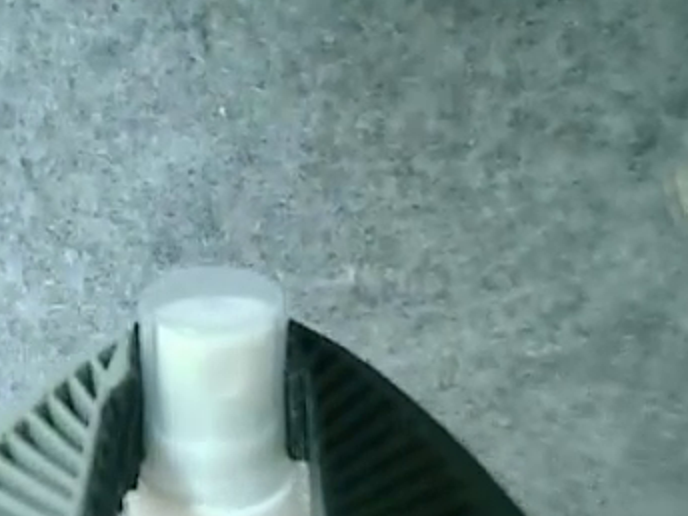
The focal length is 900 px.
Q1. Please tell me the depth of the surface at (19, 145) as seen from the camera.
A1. about 21.4 cm

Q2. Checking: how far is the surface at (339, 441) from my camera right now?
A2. about 11.0 cm

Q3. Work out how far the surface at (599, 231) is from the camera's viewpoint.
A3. about 21.5 cm

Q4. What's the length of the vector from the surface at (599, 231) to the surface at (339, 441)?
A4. about 12.4 cm

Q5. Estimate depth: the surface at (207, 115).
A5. about 21.1 cm

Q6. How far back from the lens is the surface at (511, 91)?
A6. about 20.7 cm

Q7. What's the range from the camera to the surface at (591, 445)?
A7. about 23.0 cm

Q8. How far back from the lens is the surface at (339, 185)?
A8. about 21.4 cm

